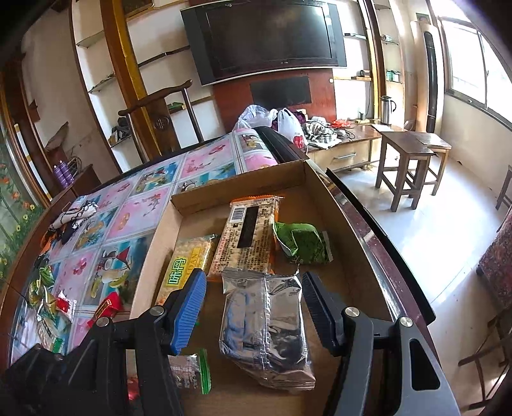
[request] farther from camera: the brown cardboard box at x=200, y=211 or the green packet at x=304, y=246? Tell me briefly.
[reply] That would be the brown cardboard box.
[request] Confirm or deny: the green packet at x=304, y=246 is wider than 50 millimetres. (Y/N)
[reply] N.
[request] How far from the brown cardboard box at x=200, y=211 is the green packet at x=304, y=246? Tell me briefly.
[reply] 176 millimetres or so.
